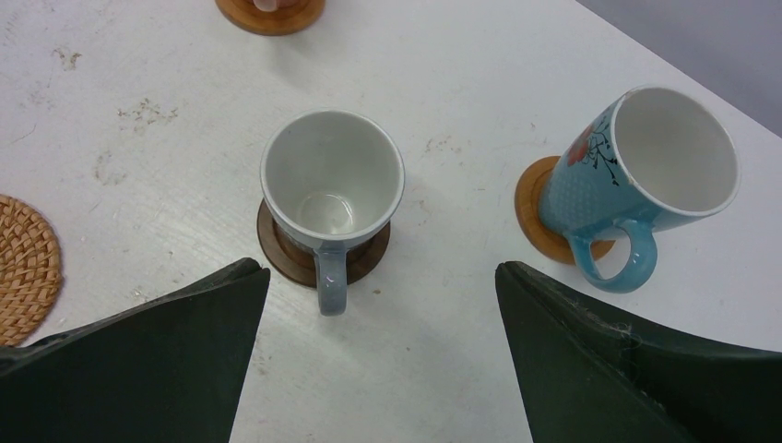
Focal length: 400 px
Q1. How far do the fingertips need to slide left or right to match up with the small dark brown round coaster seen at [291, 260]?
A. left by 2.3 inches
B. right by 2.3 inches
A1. A

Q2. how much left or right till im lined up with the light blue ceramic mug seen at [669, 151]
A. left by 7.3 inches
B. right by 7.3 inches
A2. B

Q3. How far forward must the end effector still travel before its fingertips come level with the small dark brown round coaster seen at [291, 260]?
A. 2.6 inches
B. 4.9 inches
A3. A

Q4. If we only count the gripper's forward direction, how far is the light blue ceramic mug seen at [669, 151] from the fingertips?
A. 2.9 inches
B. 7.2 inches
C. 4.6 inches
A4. C

